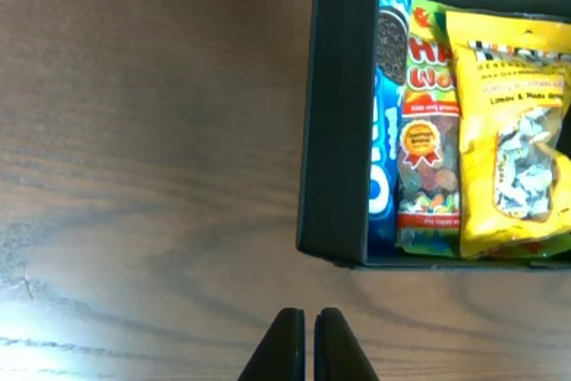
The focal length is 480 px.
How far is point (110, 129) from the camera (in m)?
0.27
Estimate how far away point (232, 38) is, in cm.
29.9
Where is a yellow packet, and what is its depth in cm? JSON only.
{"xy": [532, 198], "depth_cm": 30.8}
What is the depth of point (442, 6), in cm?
32.6
